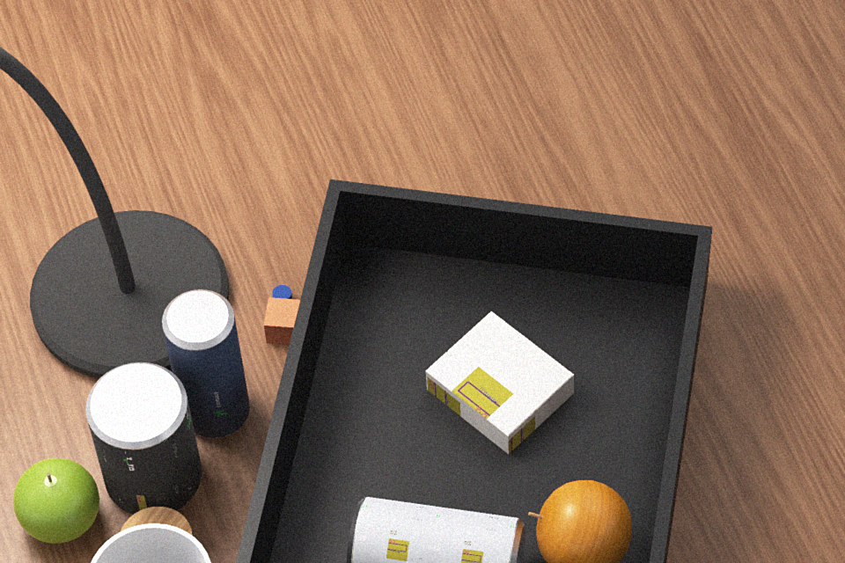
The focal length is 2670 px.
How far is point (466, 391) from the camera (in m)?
2.027
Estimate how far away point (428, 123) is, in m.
2.211
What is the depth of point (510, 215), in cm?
206.9
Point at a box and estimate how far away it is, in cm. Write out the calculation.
Location: (500, 382)
Edges: (454, 345), (546, 418)
Size in the image = √((546 - 454)² + (418 - 345)²) = 117 px
True size ≈ 9.0 cm
Distance from the camera = focal length · true size / size in the image = 2670 · 9.0 / 117 = 205.4 cm
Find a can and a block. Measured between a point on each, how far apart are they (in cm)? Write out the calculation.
Can: pixel (144, 437), depth ≈ 192.3 cm
Block: pixel (280, 320), depth ≈ 207.6 cm
Difference in the image plane ≈ 12.1 cm
Depth difference = 207.6 - 192.3 = 15.3 cm
Distance = √(difference in the image plane² + depth difference²) = √(12.1² + 15.3²) = 19.5 cm
